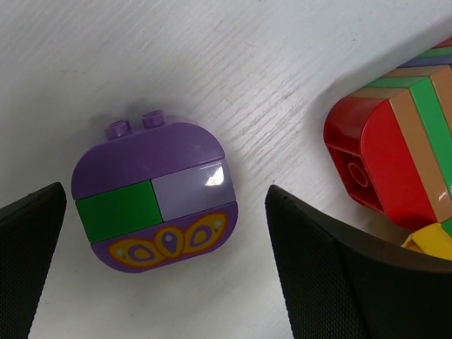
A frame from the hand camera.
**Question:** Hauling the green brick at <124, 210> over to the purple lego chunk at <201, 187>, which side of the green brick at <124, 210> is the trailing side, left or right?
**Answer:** left

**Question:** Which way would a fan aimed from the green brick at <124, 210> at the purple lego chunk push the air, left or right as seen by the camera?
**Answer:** right

